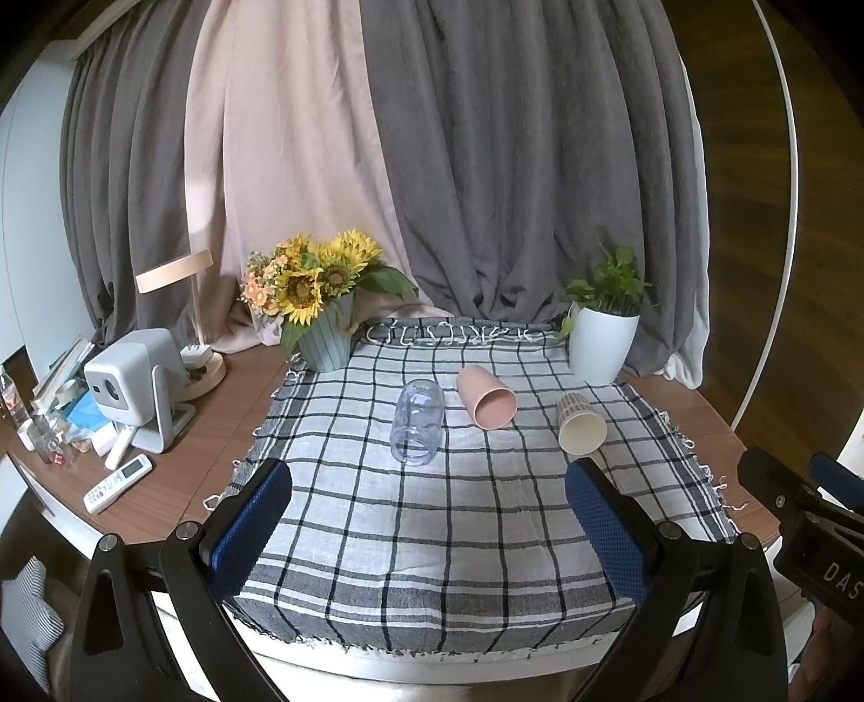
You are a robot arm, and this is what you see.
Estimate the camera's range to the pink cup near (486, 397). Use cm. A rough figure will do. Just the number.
52
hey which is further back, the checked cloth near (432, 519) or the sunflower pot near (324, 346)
sunflower pot
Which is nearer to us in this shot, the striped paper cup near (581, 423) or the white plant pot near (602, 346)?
striped paper cup
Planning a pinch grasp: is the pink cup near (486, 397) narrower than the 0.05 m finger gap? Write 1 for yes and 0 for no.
0
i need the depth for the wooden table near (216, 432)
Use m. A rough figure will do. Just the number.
0.50
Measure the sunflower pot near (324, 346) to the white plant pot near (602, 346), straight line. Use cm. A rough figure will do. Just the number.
54
